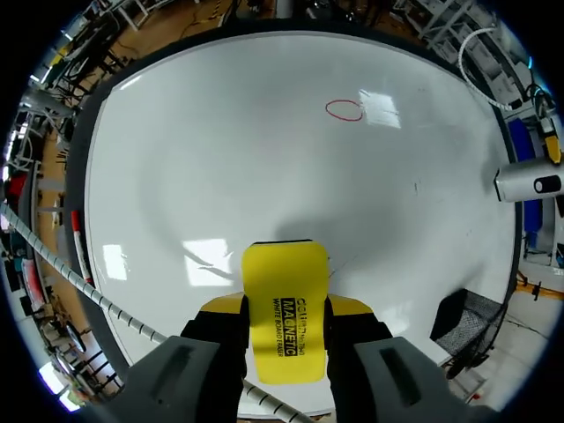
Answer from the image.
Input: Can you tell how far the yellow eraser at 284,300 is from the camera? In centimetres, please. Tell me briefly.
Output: The camera is separated from the yellow eraser at 284,300 by 9.0 centimetres.
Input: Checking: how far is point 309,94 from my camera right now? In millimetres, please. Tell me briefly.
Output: In this image, the depth of point 309,94 is roughly 166 millimetres.
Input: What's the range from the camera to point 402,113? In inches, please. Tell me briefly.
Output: The camera sees point 402,113 at a depth of 6.7 inches.
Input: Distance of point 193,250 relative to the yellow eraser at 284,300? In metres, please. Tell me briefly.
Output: A straight line from the yellow eraser at 284,300 to point 193,250 would be 0.114 metres long.
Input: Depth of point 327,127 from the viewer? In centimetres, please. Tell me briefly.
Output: From the lens, point 327,127 is about 16.6 centimetres away.
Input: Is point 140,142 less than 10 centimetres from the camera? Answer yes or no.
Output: no
